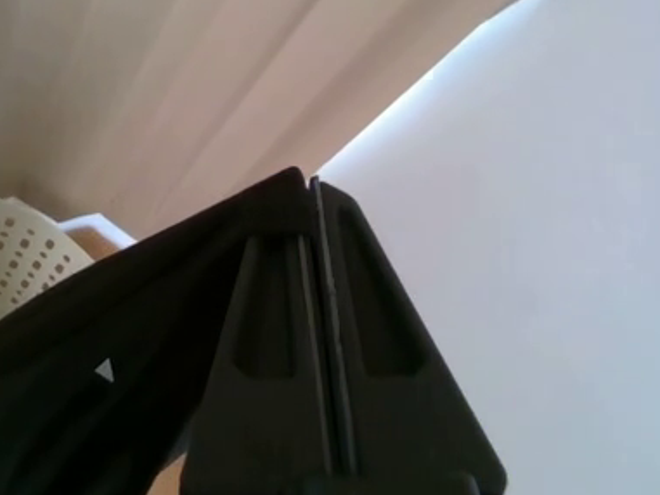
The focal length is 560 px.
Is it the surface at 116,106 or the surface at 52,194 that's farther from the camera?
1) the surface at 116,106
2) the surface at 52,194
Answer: 2
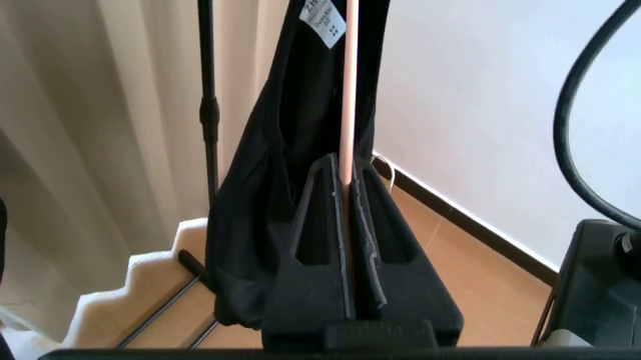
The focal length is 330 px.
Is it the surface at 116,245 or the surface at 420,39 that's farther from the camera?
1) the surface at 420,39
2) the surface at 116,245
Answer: 1
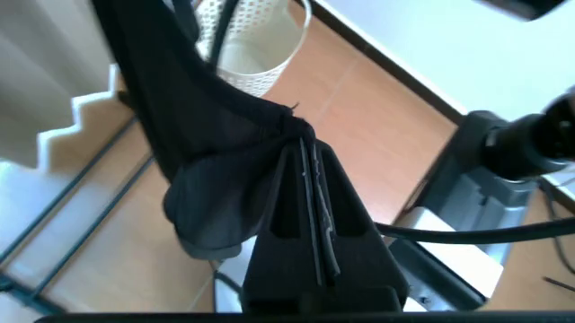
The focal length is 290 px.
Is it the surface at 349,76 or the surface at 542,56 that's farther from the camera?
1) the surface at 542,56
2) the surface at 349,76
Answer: 2
